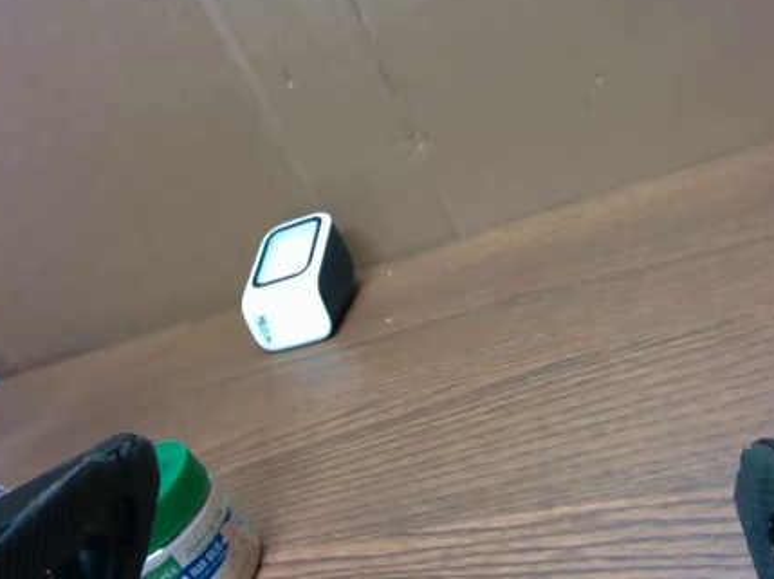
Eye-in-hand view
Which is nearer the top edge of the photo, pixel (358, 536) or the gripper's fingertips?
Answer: The gripper's fingertips are closer to the top edge than pixel (358, 536).
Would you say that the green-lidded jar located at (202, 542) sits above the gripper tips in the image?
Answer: No.
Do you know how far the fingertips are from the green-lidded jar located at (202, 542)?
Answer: Looks like 28.3 centimetres.
